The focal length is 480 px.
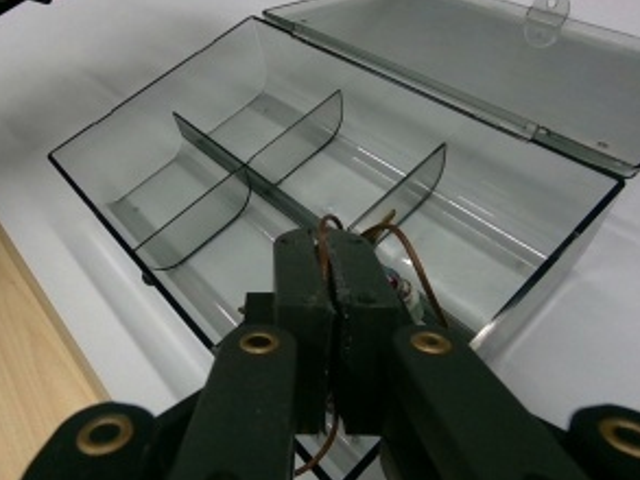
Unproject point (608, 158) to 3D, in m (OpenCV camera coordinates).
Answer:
(0.088, -0.025, 0.154)

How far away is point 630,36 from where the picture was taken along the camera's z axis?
250mm

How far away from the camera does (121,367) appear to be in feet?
0.607

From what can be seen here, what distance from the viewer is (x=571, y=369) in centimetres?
16.3

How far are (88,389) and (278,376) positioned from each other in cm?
17.7

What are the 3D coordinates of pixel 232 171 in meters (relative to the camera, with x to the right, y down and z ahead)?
(-0.041, -0.032, 0.221)

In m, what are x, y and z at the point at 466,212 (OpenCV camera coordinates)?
(0.060, -0.011, 0.203)

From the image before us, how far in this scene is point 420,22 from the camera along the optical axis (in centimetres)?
28.4

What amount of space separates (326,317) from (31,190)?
0.810 ft

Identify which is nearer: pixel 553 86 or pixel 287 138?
pixel 287 138

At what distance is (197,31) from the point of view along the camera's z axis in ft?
1.059

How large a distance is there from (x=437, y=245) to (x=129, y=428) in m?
0.159

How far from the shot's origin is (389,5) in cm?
30.0

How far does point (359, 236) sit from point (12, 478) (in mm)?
187

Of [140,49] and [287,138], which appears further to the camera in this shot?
[140,49]

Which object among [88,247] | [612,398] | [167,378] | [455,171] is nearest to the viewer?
[612,398]

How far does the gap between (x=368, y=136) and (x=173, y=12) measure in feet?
0.698

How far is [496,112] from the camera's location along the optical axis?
0.557 feet

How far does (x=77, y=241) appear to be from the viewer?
228 millimetres

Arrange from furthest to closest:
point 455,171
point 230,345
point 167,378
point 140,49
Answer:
point 140,49 → point 455,171 → point 167,378 → point 230,345

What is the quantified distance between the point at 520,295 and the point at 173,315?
0.436 feet

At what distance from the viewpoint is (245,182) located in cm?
21.0
